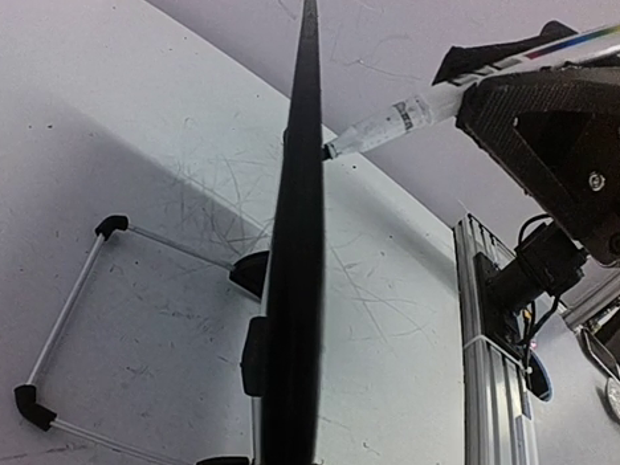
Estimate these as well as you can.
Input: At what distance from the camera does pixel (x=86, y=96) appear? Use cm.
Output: 38.9 centimetres
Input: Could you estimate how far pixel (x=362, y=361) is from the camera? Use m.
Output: 0.367 metres
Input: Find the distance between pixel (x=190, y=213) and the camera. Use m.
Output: 0.365 metres
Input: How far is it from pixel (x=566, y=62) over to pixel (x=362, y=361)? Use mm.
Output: 296 millimetres
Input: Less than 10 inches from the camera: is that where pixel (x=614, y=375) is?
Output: no
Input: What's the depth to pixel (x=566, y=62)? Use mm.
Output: 122 millimetres
